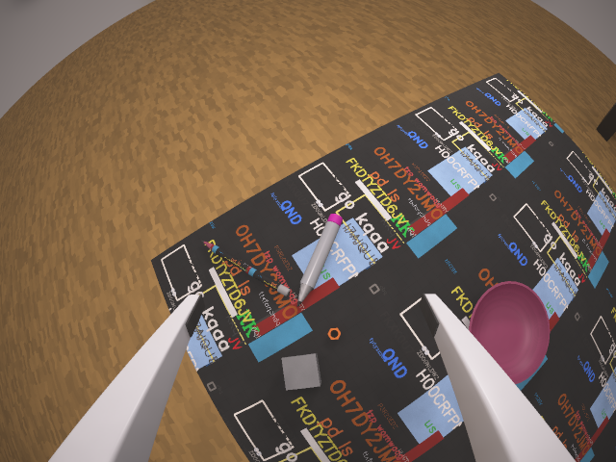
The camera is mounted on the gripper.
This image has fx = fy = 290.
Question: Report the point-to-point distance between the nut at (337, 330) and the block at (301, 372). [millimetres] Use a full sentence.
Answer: The segment joining the nut at (337, 330) and the block at (301, 372) has a length of 62mm.

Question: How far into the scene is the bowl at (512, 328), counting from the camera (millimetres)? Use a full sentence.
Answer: The distance between the lens and the bowl at (512, 328) is 277mm.

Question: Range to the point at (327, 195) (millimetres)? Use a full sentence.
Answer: The z-distance from the camera to the point at (327, 195) is 375mm.

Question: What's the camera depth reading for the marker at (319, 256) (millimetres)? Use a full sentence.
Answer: From the lens, the marker at (319, 256) is about 325mm away.

